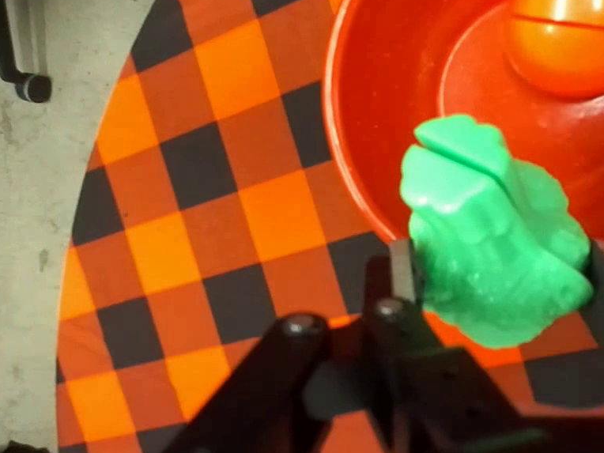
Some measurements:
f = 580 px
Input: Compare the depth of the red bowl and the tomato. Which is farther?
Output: The red bowl
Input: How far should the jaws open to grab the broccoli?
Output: ~44 millimetres
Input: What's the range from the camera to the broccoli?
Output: ~140 millimetres
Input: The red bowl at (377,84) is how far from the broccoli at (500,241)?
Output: ~131 millimetres
